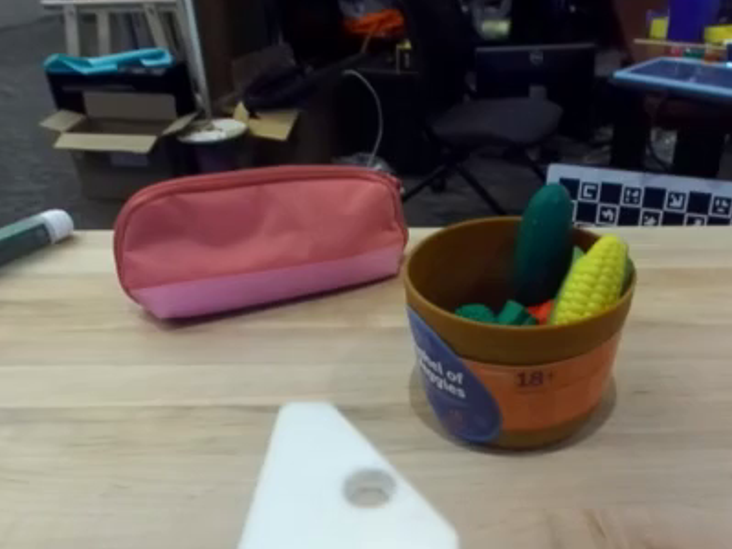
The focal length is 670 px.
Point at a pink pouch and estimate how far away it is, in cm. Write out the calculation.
Pixel: (257, 237)
Edge pixels: (114, 261), (403, 209)
Span in pixels = √((403 - 114)² + (261 - 209)²) = 294 px
Physical span ≈ 23.4 cm
Distance = focal length · physical span / span in pixels = 670 · 23.4 / 294 = 53.3 cm
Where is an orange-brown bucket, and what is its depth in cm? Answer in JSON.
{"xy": [510, 347], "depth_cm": 35.6}
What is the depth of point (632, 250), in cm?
62.8
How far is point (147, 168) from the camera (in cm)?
295.5
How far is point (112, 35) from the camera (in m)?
3.331
